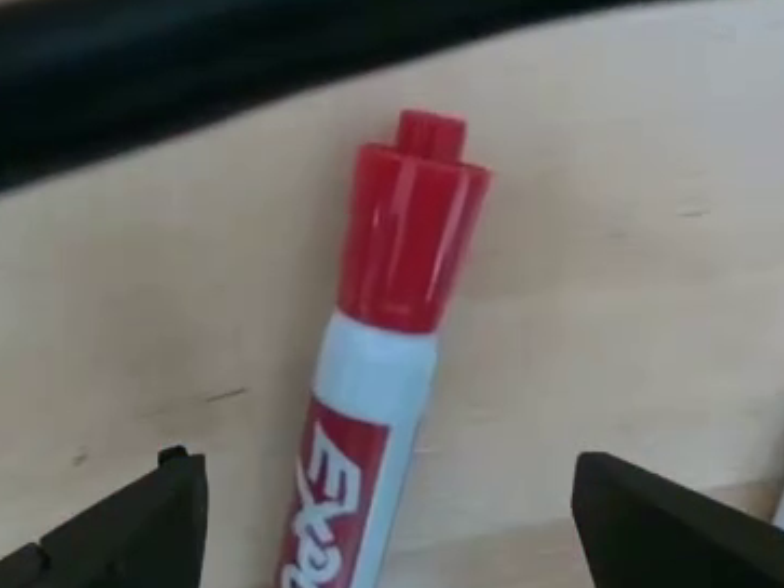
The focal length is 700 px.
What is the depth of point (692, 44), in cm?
9.9
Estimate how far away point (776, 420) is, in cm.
12.5
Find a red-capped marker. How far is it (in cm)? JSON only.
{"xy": [357, 459], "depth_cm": 10.1}
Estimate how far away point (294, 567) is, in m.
0.11
